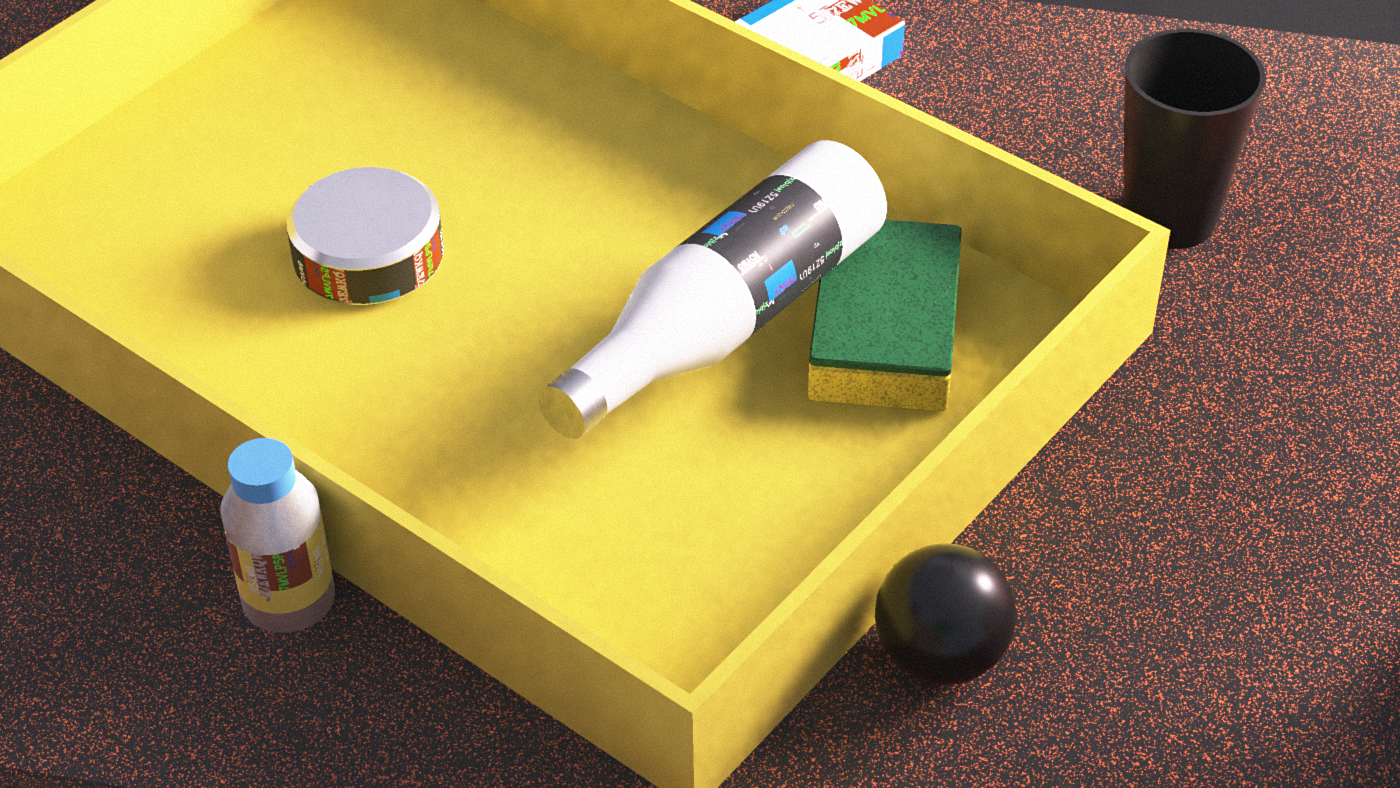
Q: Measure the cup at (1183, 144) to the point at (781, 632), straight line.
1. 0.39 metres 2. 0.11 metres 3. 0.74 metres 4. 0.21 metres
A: 1. 0.39 metres
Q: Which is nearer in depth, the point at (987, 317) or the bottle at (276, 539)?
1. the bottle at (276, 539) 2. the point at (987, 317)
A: 1. the bottle at (276, 539)
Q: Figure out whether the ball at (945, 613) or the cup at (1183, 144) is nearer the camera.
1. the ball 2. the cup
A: 1. the ball
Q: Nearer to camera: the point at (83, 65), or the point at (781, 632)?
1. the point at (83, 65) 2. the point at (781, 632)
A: 2. the point at (781, 632)
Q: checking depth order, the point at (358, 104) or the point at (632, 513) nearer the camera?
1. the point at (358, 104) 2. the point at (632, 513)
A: 2. the point at (632, 513)
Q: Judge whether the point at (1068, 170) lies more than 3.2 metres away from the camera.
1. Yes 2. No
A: 2. No
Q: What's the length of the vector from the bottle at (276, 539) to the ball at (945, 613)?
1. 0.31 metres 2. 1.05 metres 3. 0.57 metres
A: 1. 0.31 metres
